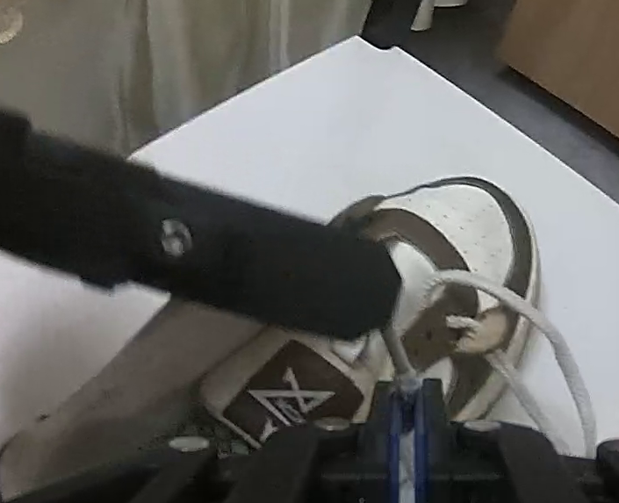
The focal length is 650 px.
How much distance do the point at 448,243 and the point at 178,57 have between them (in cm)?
34.2

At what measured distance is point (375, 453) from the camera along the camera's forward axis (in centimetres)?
10.1

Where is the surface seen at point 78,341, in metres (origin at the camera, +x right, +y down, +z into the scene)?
(-0.109, 0.042, 0.292)

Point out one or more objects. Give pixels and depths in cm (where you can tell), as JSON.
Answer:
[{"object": "brown-and-white sneaker", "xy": [420, 308], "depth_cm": 23.9}, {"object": "white shoelace", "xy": [578, 390]}]

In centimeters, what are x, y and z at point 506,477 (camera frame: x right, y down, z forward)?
(2.7, 3.2, 8.7)

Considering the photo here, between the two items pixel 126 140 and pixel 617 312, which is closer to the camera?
pixel 617 312

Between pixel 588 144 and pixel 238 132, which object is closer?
pixel 238 132

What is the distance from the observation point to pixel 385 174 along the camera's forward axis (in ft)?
1.245

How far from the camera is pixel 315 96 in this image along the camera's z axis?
0.408m

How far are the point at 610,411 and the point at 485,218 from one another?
126 millimetres

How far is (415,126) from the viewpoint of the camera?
40.6cm

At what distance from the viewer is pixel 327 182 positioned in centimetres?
37.0

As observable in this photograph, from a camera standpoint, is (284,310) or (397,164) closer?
(284,310)

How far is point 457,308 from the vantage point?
243 millimetres

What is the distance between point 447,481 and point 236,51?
0.582m

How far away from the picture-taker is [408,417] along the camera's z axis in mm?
120

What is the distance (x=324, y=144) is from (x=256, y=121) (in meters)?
0.043

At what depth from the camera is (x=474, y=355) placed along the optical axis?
0.244 m
